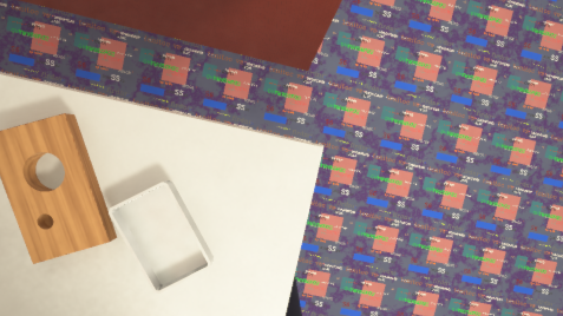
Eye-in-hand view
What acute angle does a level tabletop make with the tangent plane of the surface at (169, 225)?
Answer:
0°
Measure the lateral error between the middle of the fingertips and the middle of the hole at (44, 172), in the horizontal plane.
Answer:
208 mm
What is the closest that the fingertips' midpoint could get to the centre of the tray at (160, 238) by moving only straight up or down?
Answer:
109 mm
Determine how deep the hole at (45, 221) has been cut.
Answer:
10 mm
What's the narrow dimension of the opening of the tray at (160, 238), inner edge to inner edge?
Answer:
53 mm
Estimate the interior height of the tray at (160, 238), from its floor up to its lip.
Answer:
15 mm
